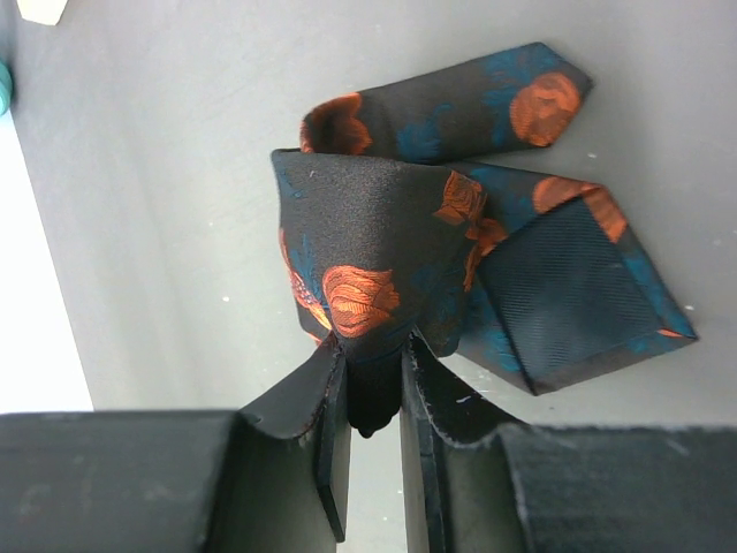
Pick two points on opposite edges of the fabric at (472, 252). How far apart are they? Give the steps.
True size ≈ 12.1 cm
Endpoints: (414, 78), (516, 384)
Size in the image = √((516 - 414)² + (384 - 78)²) = 323 px
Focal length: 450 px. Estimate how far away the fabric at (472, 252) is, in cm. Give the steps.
Depth = focal length × true size / size in the image = 450 × 12.1 / 323 = 16.9 cm
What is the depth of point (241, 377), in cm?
29.9
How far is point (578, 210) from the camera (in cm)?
14.7
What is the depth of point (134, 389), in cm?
41.7
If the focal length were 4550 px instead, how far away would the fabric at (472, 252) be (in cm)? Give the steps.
Depth = focal length × true size / size in the image = 4550 × 12.1 / 323 = 170.4 cm
